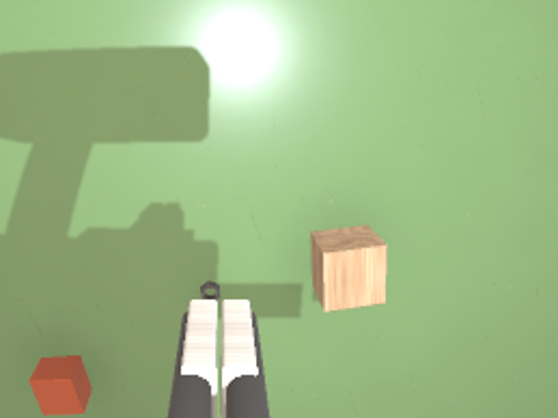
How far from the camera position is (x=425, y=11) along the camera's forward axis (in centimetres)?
30.6

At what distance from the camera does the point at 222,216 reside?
32.8cm

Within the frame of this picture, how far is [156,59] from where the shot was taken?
0.958 ft

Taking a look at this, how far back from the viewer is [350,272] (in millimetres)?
307

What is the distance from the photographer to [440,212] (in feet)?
1.15

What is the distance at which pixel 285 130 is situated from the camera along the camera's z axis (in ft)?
1.04

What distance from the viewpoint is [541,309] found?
0.39m

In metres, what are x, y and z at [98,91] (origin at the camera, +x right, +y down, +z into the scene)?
(-0.114, -0.073, 0.292)

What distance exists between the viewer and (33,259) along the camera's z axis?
319 mm

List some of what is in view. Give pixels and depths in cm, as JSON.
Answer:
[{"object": "cube", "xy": [347, 268], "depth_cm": 30.6}]
